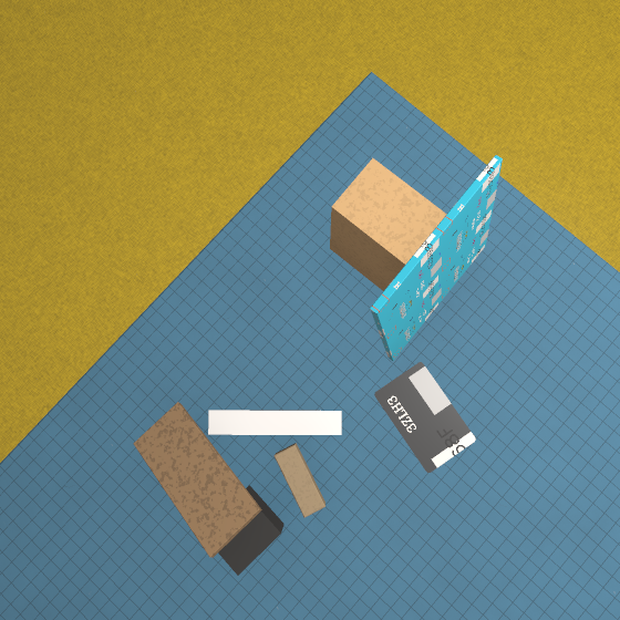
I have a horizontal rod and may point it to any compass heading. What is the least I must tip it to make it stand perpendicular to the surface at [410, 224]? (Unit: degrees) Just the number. 90
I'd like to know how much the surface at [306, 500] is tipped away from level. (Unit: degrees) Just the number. 0
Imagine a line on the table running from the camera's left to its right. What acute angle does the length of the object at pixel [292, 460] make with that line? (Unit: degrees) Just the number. 63
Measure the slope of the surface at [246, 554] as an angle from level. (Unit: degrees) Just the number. 0
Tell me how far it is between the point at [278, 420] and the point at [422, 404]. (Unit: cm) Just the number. 13.2
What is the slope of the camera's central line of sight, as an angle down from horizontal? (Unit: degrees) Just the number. 81
